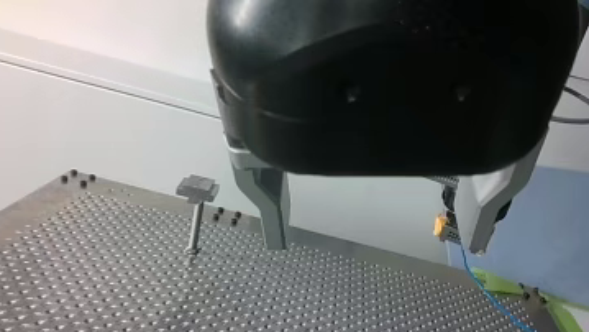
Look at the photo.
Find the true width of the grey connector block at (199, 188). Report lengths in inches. 1.8 in
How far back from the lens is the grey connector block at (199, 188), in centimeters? 61.3 cm
